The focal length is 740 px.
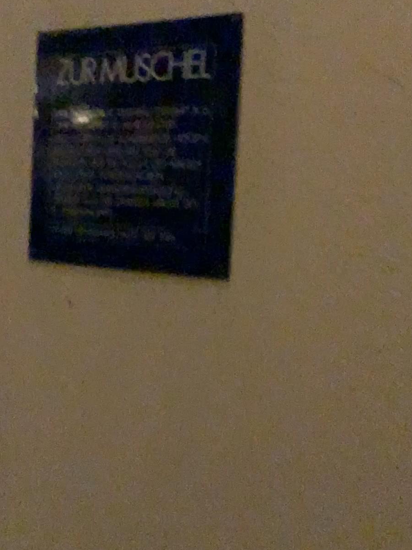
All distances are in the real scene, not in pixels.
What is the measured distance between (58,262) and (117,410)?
19cm

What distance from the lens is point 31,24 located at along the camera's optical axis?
35.0 inches

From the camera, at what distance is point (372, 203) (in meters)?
0.71

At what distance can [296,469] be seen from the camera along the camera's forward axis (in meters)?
0.75

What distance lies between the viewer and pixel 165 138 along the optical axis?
0.81 m

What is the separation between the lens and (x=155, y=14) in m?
0.80

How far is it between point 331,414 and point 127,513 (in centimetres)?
27

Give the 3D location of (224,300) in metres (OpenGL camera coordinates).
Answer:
(0.02, -0.03, -0.78)

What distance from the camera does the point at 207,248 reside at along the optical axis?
79 centimetres

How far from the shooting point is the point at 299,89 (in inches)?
28.9

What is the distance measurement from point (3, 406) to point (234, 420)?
32 cm

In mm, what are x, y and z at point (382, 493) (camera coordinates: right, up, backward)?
(164, -202, -714)

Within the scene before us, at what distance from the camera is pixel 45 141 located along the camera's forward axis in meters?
0.89

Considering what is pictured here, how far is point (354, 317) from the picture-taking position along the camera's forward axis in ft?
2.36

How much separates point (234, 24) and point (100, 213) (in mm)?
261

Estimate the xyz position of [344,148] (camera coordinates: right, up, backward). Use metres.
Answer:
(0.13, 0.12, -0.72)
